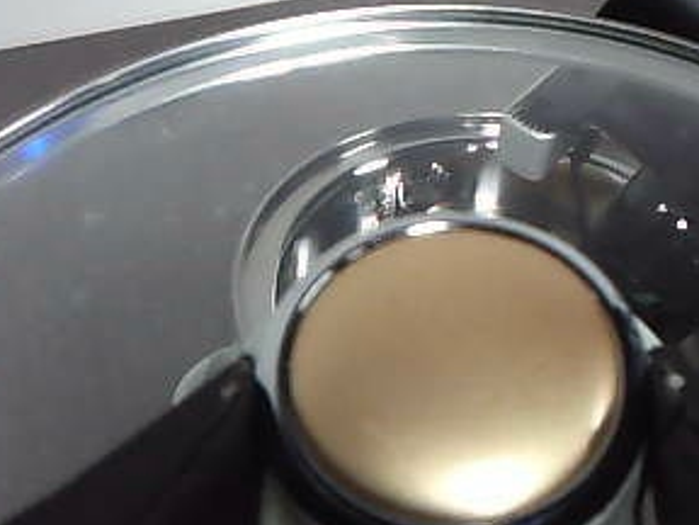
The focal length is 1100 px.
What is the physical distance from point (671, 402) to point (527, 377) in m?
0.01

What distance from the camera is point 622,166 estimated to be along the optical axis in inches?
9.13

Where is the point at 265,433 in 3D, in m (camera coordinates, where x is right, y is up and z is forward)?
(-0.009, -0.018, 0.123)

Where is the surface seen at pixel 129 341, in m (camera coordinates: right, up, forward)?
(-0.042, -0.015, 0.223)

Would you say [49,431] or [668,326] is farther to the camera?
[668,326]

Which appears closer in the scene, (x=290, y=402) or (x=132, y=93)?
(x=290, y=402)

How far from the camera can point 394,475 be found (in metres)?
0.11

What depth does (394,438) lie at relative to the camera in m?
0.11

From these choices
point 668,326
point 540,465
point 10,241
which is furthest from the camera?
point 668,326

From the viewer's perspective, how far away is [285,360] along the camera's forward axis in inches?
4.74

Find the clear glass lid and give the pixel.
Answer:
(1, 312)

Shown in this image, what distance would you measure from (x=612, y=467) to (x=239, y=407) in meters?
0.04

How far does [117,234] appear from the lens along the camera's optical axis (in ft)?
0.72

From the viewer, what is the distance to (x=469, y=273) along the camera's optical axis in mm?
123

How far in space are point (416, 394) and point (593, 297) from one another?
22 millimetres

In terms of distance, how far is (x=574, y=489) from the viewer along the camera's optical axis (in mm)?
111

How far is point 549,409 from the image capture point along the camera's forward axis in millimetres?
115

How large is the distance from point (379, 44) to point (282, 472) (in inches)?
4.87
